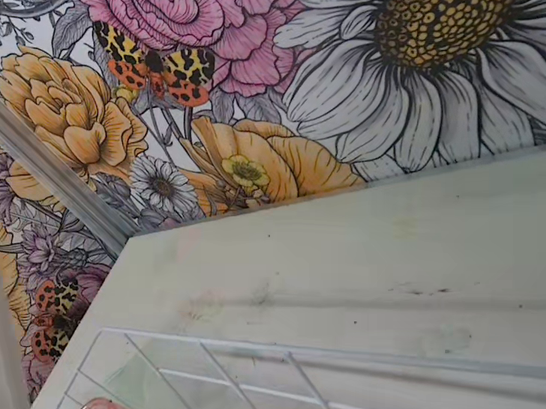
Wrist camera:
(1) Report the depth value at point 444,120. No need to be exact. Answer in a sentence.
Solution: The camera sees point 444,120 at a depth of 53 centimeters.
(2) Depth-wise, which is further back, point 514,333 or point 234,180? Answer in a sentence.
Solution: Between point 514,333 and point 234,180, the more distant from the lens is point 234,180.
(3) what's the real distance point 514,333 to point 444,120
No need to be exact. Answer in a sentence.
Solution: Point 514,333 and point 444,120 are 21 centimeters apart.
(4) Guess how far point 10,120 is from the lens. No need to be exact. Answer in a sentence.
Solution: The scene depth at point 10,120 is 79 centimeters.
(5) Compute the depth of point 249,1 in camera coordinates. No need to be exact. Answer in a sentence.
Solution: The image puts point 249,1 at a depth of 51 centimeters.
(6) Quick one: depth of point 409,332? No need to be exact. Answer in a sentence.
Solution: Measured from the camera, point 409,332 is 43 centimeters away.
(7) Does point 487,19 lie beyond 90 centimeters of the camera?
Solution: no
